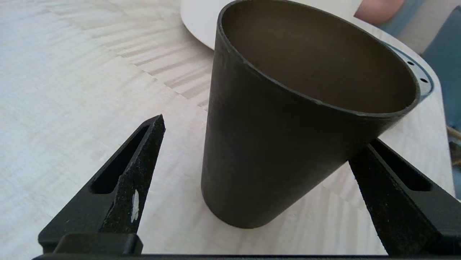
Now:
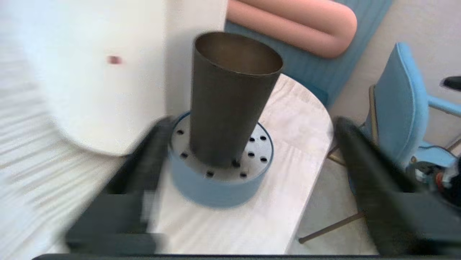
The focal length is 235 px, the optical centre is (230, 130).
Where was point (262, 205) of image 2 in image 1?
[401, 132]
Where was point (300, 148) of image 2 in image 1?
hidden
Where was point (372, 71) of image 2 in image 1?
[414, 43]
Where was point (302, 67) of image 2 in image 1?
hidden
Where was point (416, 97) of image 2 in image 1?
out of view
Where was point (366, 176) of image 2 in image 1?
on the gripper
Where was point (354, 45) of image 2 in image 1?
[400, 12]
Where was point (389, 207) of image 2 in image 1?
on the gripper
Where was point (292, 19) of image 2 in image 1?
out of view
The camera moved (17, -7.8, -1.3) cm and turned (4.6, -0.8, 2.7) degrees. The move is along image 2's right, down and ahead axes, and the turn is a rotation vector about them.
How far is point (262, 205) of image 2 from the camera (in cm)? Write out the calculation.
In image 1: (401, 132)
Lens distortion: small
With the camera's turn undone = (401, 132) rotated by (-4.6, 0.8, -2.7) degrees = (407, 143)
Disparity in x = 407 - 262 = 145 px
Pixels from centre = 407 - 230 = 177 px
Depth = (focal length · move right - pixels from centre · move ahead) / disparity = (235 · 17 - 177 · (-1.3)) / 145 = (3995 - (-230.1)) / 145 = 4225.1 / 145 = 29.1 cm
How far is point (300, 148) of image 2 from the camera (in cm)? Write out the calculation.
In image 1: hidden, so can't triangulate
Depth ≈ 37.8 cm
